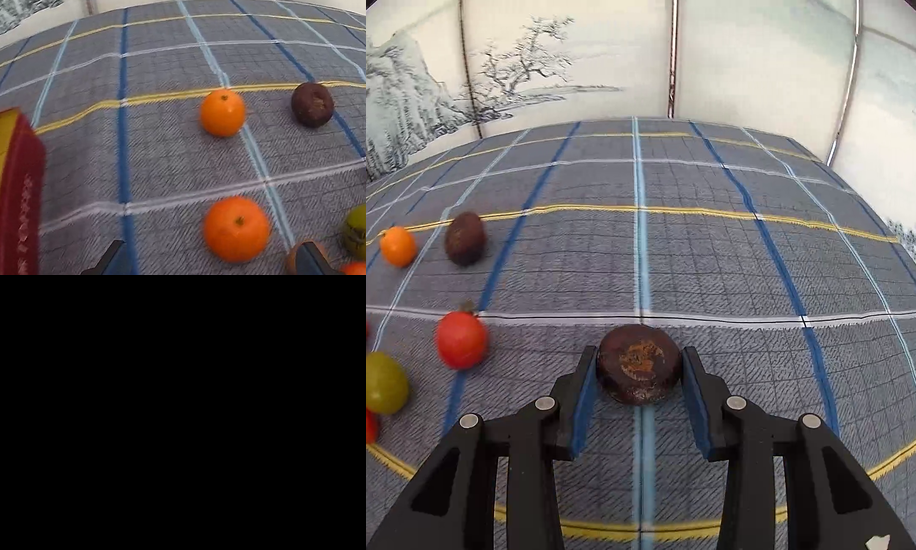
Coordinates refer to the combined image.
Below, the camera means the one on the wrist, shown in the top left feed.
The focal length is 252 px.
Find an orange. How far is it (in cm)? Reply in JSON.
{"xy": [237, 228], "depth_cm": 13.4}
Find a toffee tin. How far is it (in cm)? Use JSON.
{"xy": [19, 193], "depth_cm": 13.6}
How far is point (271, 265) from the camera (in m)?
0.15
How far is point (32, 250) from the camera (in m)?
0.14
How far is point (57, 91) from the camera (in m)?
0.24
